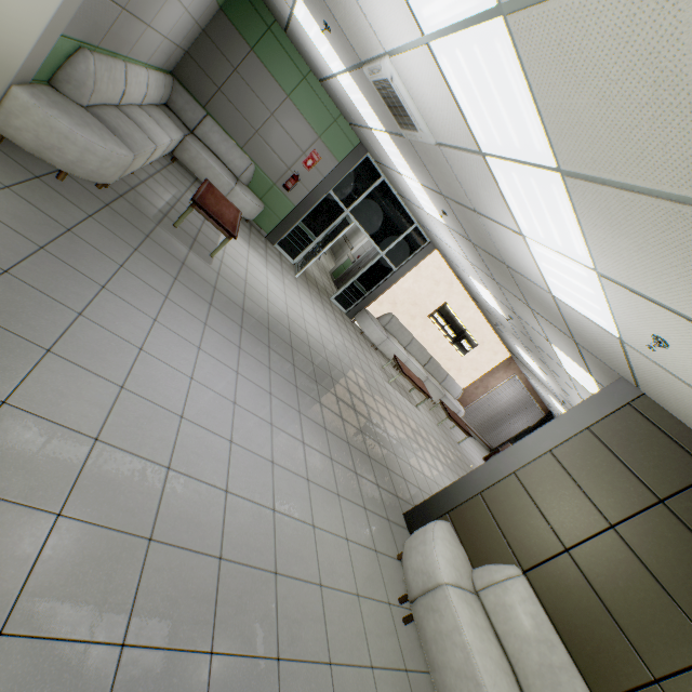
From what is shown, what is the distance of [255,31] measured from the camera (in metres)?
6.80

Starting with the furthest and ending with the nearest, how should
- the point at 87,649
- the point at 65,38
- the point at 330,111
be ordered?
the point at 330,111 > the point at 65,38 > the point at 87,649

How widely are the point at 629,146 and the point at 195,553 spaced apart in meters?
3.32

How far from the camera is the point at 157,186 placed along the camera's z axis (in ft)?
18.3

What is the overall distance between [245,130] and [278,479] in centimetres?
763

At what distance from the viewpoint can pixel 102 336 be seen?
274 centimetres

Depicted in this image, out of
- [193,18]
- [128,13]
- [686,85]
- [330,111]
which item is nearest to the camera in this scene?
[686,85]

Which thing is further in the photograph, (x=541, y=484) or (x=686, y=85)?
(x=541, y=484)

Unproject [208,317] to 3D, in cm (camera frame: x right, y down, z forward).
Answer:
(-167, -35, 420)

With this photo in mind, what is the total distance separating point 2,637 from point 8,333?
5.43 ft

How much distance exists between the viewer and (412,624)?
137 inches

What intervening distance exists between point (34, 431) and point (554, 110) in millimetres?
3430

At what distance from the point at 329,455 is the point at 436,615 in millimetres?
1910

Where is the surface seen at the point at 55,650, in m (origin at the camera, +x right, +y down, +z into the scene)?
(-1.23, 1.29, 1.47)

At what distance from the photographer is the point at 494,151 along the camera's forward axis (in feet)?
9.46

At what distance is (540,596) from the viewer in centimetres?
348

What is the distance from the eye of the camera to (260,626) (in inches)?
87.9

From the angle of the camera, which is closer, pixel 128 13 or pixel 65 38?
pixel 65 38

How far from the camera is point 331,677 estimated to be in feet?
7.87

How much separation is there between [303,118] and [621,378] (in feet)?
25.7

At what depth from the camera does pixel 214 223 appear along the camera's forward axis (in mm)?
5195

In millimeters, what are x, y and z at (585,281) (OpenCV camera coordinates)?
(2175, -584, 3143)

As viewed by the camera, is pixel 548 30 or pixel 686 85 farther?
pixel 548 30
